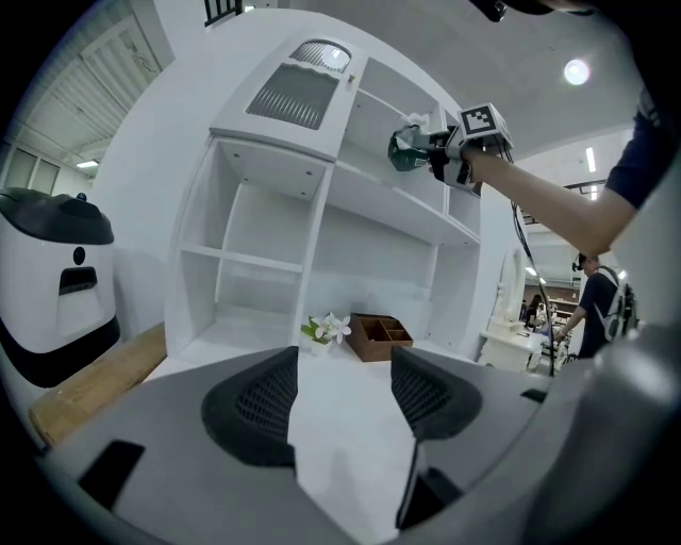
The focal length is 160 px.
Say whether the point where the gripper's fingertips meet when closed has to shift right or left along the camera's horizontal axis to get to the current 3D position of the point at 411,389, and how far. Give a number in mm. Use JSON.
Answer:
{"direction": "right", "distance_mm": 28}

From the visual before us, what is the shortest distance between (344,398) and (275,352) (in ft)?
0.997

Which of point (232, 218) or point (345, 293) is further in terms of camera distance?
point (345, 293)

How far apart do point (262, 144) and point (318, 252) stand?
0.409m

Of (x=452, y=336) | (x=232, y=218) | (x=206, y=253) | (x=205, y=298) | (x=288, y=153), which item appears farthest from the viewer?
(x=452, y=336)

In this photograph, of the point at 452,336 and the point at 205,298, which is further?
the point at 452,336

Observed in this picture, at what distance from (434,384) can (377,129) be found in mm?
736

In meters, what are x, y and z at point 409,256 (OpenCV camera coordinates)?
(0.328, -0.075, 0.756)

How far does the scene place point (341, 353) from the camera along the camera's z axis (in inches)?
19.08

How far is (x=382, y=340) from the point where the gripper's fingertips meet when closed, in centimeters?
48.6

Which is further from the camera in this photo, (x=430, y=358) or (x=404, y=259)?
(x=404, y=259)

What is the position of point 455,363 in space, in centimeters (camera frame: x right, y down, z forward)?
(5.4, 4.4, 6.1)

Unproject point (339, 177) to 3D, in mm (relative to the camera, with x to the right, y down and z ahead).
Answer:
(-6, -241, 378)

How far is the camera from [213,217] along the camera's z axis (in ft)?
1.099

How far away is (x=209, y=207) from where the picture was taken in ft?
0.988

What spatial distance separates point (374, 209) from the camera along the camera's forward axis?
1.775ft

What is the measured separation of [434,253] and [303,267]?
0.763 m

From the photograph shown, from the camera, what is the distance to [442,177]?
0.278 metres

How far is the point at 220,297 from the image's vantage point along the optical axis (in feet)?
1.658

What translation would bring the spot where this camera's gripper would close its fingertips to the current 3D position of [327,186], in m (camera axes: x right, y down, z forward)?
(-0.041, -0.238, 0.216)

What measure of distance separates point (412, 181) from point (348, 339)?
72.2 centimetres

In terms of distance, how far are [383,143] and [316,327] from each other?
0.738 meters

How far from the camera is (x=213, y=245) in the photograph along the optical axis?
0.371m

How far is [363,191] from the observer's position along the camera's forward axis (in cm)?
42.9

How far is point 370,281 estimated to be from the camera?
2.284ft

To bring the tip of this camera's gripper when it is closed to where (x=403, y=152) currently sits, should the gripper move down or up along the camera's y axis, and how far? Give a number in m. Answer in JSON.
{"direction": "up", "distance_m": 0.323}

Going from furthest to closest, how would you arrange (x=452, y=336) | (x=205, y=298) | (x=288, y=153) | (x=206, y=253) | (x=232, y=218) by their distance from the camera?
(x=452, y=336) → (x=232, y=218) → (x=205, y=298) → (x=288, y=153) → (x=206, y=253)
